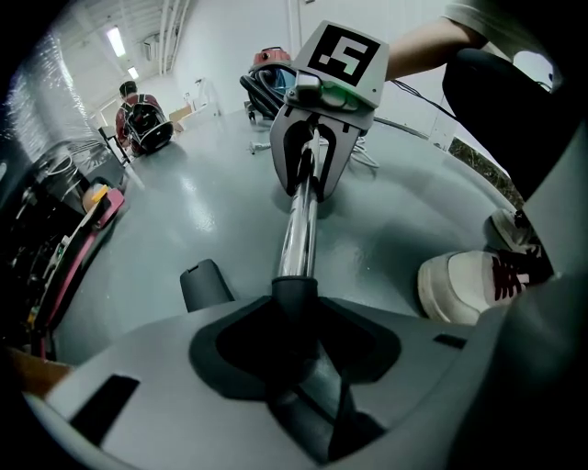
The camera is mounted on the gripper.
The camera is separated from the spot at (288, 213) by 21.1 centimeters.
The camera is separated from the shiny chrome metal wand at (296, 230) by 12.4 centimeters.
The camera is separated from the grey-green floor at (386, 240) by 17.2 centimeters.
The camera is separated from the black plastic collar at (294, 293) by 9.8 centimeters.
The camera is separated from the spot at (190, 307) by 10.7 centimeters.
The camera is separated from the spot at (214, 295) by 11.5 centimeters.
